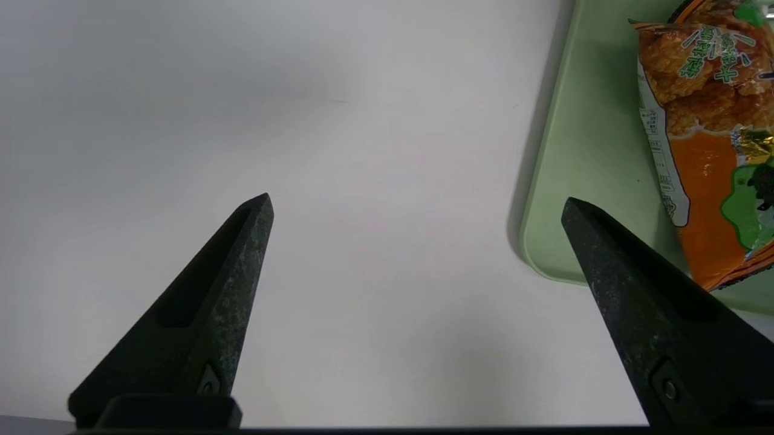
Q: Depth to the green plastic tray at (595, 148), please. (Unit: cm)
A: ~29.0 cm
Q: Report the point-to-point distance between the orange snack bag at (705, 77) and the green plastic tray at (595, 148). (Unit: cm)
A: ~7.6 cm
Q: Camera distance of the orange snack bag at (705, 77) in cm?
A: ~23.0 cm
